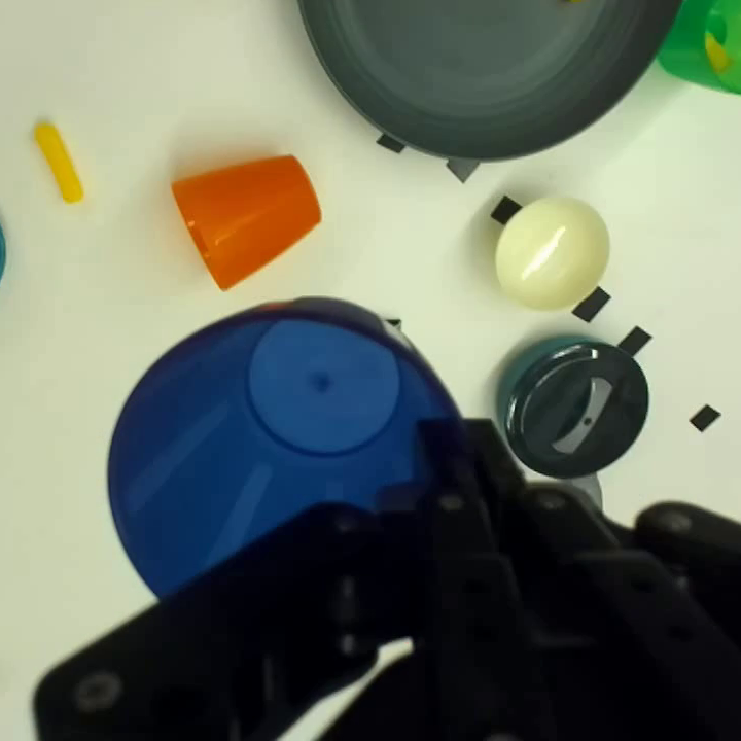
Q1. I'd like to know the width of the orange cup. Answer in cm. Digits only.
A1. 8.6

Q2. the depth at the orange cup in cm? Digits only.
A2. 47.7

